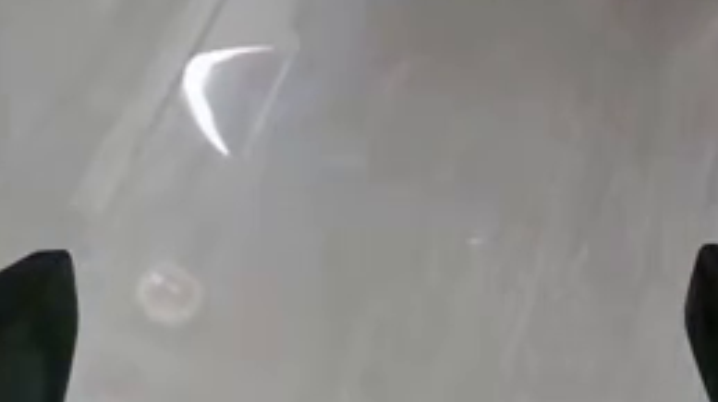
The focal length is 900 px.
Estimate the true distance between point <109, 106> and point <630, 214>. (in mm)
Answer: roughly 149 millimetres
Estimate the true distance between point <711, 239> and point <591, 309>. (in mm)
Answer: roughly 51 millimetres
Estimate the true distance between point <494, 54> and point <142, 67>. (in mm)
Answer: roughly 108 millimetres
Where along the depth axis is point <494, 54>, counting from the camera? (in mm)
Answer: roughly 279 millimetres
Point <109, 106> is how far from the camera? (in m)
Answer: roughly 0.229 metres
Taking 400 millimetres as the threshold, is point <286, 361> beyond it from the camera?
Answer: no
